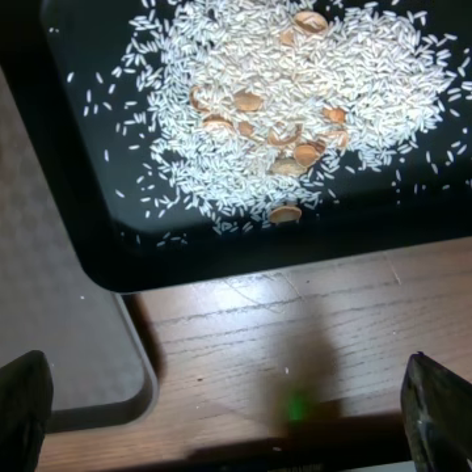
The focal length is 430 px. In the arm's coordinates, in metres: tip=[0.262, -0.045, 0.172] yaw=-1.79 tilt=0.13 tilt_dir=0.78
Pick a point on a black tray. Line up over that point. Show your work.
Black tray: at (46, 45)
Going straight down, the gripper lands at: (255, 187)
Gap right in the image ≈ -0.124 m
Gap up in the image ≈ 0.082 m
Image right, in the arm's axes = (cos(yaw), sin(yaw)) = (cos(-1.79), sin(-1.79)) = (-0.217, -0.976)
Image up, in the arm's axes = (-sin(yaw), cos(yaw)) = (0.976, -0.217)
Move = gap right · image right + gap up · image up = -0.124 · (-0.217, -0.976) + 0.082 · (0.976, -0.217) = (0.107, 0.103) m
Target = tip + move = (0.262, -0.045) + (0.107, 0.103) = (0.369, 0.058) m
Distance to move = √(0.107² + 0.103²) = 0.149 m
Lined up to begin with (within 0.02 m)? 0.149 ≥ 0.02, so no
